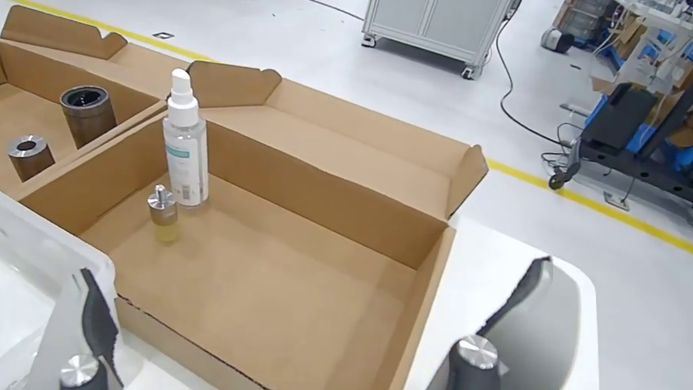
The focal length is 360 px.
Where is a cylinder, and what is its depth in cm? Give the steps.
Position in the image: (89, 114)
Endpoints: (67, 121), (111, 104)
Apparent size = sqrt((111 - 67)**2 + (121 - 104)**2) = 47 px
Physical size ~ 5.0 cm
Distance from the camera = focal length * physical size / apparent size = 360 * 5.0 / 47 = 38.3 cm
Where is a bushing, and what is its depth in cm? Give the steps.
Position in the image: (29, 155)
Endpoints: (13, 165), (48, 146)
Apparent size = sqrt((48 - 13)**2 + (165 - 146)**2) = 40 px
Physical size ~ 3.8 cm
Distance from the camera = focal length * physical size / apparent size = 360 * 3.8 / 40 = 34.2 cm
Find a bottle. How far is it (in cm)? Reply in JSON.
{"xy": [182, 146], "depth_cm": 33.7}
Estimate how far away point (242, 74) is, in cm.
49.4
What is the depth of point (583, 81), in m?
2.887
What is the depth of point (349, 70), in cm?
243.1
